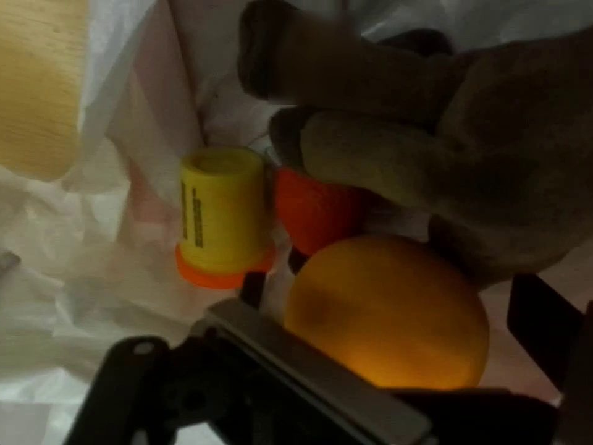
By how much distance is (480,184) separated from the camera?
0.445 feet

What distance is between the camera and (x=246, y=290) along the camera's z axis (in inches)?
5.42

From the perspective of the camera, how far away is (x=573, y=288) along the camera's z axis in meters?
0.233

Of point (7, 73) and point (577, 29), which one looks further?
point (7, 73)

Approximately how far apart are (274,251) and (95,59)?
0.125 meters

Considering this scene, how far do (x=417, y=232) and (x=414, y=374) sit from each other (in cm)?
9.6

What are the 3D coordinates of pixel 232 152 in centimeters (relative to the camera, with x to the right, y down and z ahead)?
(-3.2, -3.5, 22.6)

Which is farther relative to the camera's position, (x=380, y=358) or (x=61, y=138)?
(x=61, y=138)

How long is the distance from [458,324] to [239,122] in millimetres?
138

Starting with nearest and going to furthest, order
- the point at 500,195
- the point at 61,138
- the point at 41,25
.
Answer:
the point at 500,195 < the point at 41,25 < the point at 61,138

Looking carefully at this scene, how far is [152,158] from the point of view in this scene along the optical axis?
0.241m

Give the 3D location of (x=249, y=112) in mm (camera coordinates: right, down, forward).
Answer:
(-22, -53, 219)

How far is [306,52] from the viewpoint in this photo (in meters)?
0.151

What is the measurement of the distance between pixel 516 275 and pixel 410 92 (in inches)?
2.92

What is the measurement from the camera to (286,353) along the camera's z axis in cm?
9.5

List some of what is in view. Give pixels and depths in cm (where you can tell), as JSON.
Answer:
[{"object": "orange lid", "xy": [213, 279], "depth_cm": 23.2}, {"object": "long-limbed brown toy", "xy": [512, 136]}, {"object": "orange toy", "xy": [389, 316], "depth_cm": 15.2}, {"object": "small red toy", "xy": [314, 211], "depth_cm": 19.9}]

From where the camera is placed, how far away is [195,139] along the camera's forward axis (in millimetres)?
233

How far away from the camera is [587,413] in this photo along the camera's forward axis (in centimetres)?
7.8
